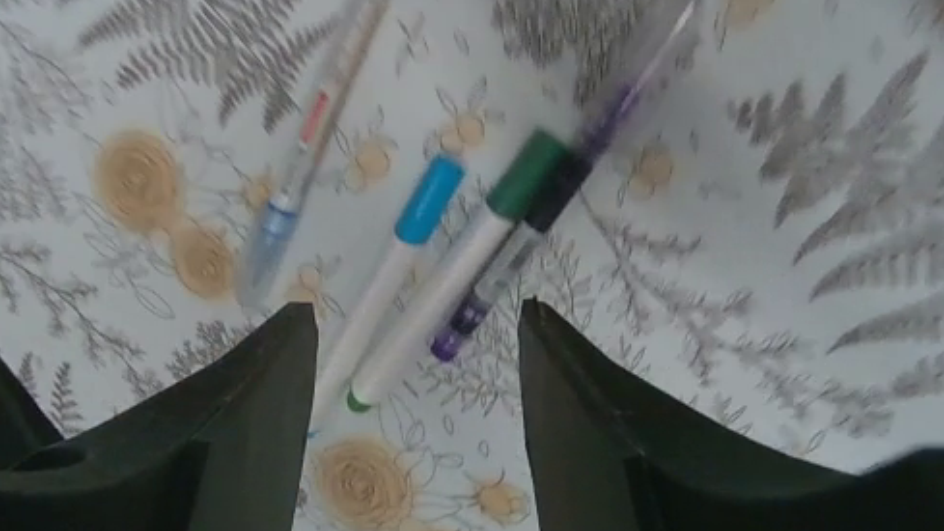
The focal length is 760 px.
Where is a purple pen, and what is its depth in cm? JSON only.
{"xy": [665, 37], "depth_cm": 23.0}
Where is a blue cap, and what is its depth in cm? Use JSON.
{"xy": [419, 217], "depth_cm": 25.6}
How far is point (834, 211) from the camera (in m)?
0.226
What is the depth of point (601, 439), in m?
0.083
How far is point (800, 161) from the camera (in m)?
0.226
